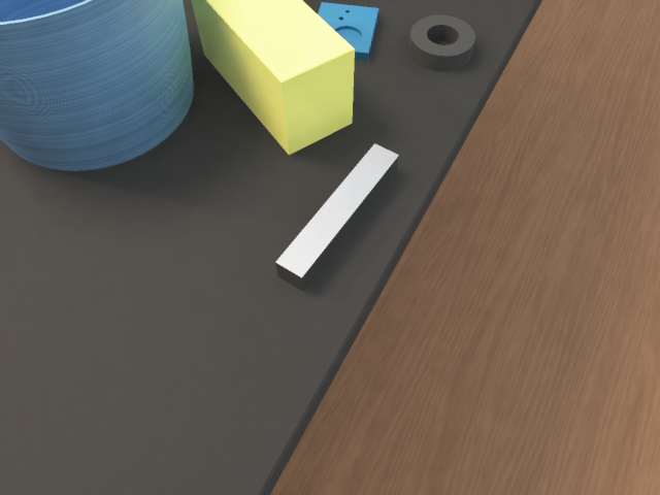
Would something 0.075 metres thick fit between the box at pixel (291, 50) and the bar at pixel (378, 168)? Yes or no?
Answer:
No
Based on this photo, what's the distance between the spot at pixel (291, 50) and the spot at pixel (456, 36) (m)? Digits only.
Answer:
0.206
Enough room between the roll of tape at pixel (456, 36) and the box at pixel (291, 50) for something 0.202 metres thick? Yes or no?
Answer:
No
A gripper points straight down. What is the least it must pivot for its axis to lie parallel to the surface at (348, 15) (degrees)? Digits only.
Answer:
89
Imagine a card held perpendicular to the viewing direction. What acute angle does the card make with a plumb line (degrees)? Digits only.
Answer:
58
